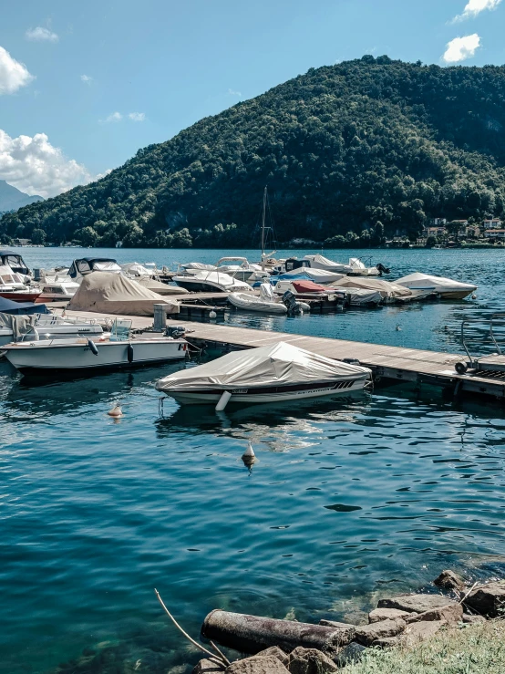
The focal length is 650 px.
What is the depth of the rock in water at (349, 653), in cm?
730.9
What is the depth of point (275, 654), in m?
7.51
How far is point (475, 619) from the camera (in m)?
8.23
